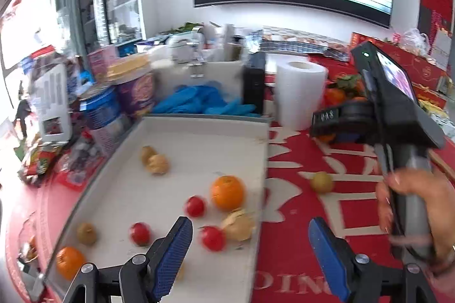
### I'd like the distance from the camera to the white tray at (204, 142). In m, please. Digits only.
0.275

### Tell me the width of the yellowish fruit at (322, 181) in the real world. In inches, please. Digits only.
1.1

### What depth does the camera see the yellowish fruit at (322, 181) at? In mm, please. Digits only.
207

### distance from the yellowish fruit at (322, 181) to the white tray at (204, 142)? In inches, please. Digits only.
6.7

